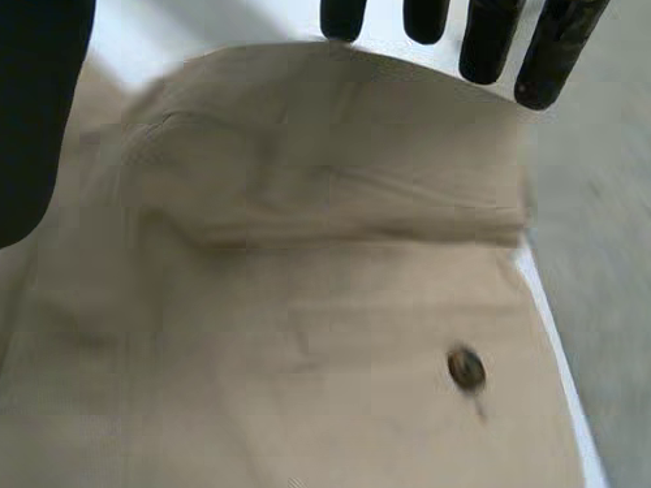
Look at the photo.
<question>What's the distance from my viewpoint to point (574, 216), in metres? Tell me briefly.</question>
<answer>It's 0.645 metres away.</answer>
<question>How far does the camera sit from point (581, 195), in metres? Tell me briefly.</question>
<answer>Around 0.648 metres.</answer>
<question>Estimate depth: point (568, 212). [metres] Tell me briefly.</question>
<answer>Close to 0.652 metres.</answer>
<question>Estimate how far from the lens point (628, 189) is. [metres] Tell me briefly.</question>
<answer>Maybe 0.610 metres.</answer>
